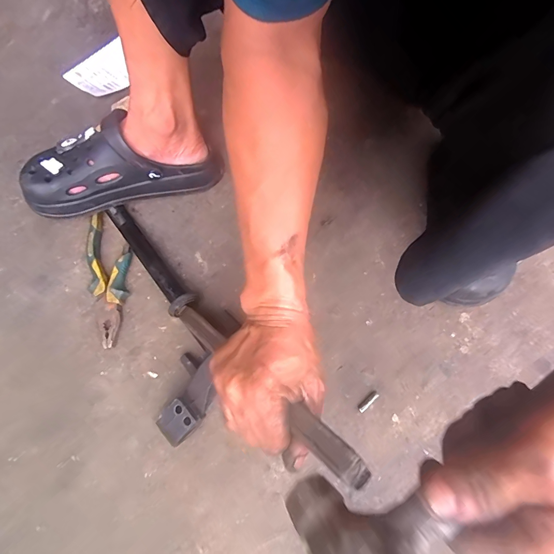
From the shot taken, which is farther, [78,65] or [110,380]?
[78,65]

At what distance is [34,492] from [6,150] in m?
0.497

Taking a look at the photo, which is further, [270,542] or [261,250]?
[270,542]

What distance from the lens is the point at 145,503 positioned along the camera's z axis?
37.4 cm

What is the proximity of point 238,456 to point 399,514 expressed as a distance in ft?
0.813

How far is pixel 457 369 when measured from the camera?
16.38 inches

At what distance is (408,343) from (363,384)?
0.075 metres

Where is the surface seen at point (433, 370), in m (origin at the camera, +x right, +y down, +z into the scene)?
(0.184, 0.110, 0.416)

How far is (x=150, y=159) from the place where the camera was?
0.450 meters

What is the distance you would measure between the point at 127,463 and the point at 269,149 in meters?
0.361

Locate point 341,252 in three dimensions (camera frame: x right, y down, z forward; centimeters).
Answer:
(8.7, -3.3, 47.7)

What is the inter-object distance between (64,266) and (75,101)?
305 millimetres

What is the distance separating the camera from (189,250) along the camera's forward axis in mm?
484

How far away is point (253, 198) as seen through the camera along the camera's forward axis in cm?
27.2

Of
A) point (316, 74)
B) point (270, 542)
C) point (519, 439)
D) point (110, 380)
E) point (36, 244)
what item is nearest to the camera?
point (519, 439)

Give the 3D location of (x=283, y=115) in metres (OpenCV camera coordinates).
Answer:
(0.005, -0.116, 0.255)

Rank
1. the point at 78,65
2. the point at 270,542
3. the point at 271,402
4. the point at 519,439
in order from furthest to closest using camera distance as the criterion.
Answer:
the point at 78,65 → the point at 270,542 → the point at 271,402 → the point at 519,439

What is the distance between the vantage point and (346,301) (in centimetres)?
45.1

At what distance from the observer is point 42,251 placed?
0.497 meters

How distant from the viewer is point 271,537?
36.0 centimetres

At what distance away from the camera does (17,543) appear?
36.0cm

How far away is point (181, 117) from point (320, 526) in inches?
16.96

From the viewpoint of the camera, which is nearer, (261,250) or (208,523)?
(261,250)
